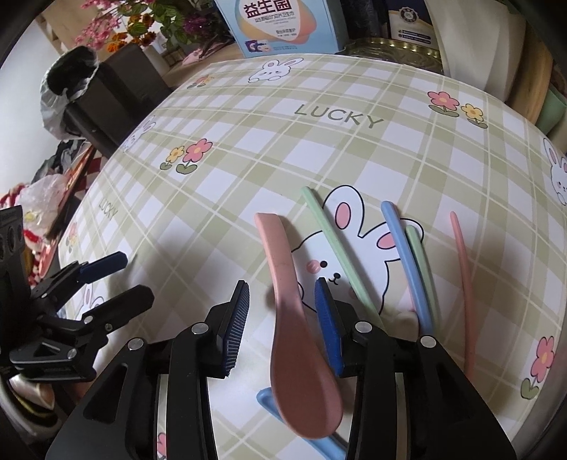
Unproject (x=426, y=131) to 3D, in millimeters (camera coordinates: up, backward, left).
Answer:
(97, -154, -138)

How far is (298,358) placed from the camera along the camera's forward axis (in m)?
0.10

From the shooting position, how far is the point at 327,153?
173 mm

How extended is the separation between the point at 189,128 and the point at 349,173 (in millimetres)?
238

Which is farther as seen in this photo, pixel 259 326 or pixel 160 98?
pixel 160 98

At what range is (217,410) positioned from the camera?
0.11 m

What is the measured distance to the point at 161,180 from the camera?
23.2 centimetres

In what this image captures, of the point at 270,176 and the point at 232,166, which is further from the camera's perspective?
the point at 232,166

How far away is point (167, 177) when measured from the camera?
22.9 cm

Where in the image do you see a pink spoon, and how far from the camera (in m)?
(297, 318), 0.111 m

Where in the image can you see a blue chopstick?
(404, 254)

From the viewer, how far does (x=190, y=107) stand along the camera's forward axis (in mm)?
306

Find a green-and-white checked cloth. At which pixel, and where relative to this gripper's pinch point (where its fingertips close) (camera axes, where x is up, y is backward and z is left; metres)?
(247, 148), offset (0.122, -0.075, 0.033)

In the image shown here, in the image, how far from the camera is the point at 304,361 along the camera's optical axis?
3.75 inches

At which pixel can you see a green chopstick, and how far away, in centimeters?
(332, 241), 13.7 centimeters

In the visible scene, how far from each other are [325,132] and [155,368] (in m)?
0.21

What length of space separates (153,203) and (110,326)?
0.16 meters

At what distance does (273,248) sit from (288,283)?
25 millimetres

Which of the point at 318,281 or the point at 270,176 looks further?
the point at 270,176

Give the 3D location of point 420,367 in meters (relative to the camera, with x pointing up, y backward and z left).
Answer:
(-0.046, -0.053, -0.049)

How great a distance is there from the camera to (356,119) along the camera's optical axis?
0.18 m

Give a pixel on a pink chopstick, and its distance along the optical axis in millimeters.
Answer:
(462, 269), 104 millimeters

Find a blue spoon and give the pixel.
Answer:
(269, 400)
